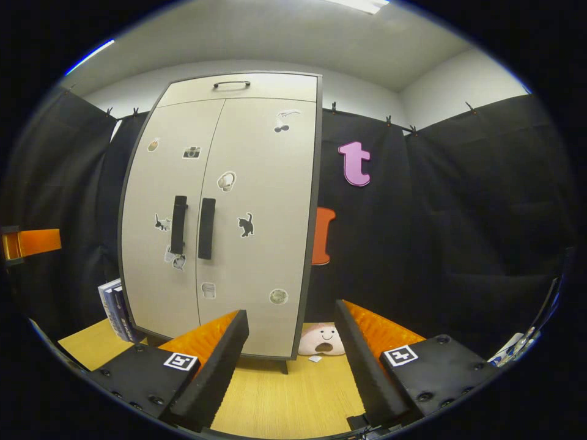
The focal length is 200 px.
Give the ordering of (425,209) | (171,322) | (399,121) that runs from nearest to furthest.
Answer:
(171,322) < (425,209) < (399,121)

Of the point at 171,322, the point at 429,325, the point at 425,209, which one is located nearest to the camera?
the point at 171,322

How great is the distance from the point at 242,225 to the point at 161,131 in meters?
0.428

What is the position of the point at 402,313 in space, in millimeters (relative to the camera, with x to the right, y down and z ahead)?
(681, 645, 947)

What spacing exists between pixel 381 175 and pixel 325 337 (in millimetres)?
1014

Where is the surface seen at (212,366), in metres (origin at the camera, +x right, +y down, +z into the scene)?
(-0.037, 0.079, 0.061)

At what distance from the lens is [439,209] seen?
2.875 ft

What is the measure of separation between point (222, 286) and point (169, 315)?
21.0 centimetres

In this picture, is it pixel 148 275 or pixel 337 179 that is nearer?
pixel 148 275

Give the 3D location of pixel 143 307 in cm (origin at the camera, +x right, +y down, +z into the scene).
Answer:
(-43.7, 28.9, 39.4)

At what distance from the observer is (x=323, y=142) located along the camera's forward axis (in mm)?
1063

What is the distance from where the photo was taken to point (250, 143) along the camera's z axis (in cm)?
46.2

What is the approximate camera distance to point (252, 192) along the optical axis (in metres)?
0.451

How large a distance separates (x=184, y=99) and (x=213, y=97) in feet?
0.354

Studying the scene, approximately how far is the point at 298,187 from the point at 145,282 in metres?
0.511

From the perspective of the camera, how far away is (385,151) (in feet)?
3.587

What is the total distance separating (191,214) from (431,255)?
1138 millimetres

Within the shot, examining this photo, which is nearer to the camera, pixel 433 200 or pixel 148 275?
pixel 148 275

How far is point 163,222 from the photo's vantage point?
0.418m

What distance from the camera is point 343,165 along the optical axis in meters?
1.058

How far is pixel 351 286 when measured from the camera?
1002mm

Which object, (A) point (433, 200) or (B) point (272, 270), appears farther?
(A) point (433, 200)

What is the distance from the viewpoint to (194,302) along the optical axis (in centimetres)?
41.5
